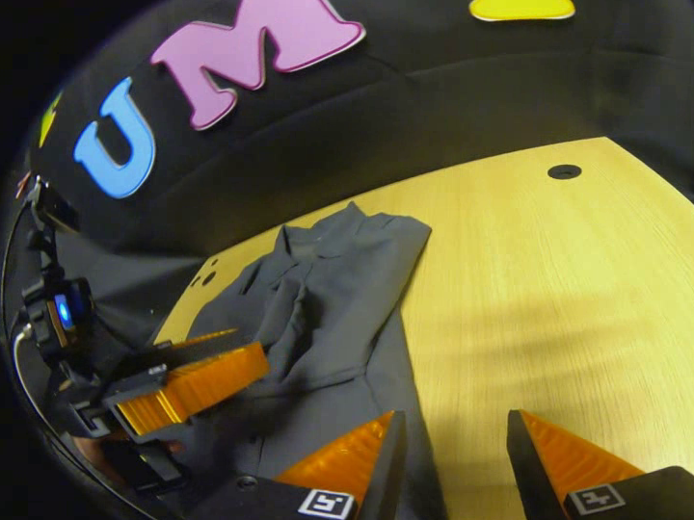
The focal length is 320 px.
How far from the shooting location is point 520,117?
0.417 meters

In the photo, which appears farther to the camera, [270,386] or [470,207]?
[470,207]

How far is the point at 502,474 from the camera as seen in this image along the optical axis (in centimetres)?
13.5

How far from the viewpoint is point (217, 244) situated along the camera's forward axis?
81.6cm

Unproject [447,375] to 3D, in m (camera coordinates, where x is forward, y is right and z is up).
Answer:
(0.221, 0.076, -0.104)

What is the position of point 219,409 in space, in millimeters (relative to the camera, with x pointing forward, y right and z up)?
(338, -184, -205)

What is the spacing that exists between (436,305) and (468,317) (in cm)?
4.0

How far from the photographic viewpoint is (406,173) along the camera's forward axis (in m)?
0.571

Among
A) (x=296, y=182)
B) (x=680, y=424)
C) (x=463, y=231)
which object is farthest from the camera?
(x=296, y=182)

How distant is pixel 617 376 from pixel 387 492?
18.2 cm

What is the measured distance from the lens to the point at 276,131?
1.698 ft

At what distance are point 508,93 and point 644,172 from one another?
0.845 ft

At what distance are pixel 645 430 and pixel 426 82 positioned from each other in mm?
547

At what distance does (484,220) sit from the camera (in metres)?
0.357

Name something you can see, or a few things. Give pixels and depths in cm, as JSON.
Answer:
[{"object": "shirt", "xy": [338, 306], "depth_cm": 31.3}]

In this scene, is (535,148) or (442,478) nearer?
(442,478)

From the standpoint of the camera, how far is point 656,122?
0.283 m

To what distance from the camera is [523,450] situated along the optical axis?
3.35 inches
